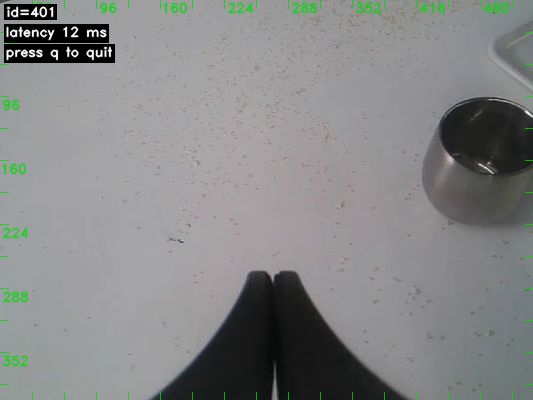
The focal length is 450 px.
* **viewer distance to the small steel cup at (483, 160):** 0.347 m
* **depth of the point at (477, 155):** 0.345 m
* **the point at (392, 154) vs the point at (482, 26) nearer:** the point at (392, 154)
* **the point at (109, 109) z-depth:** 0.469 m
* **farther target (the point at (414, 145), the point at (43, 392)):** the point at (414, 145)
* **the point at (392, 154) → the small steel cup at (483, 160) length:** 0.071 m
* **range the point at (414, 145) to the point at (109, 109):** 0.307 m
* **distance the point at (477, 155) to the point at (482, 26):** 0.181 m
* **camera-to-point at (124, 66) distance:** 0.502 m
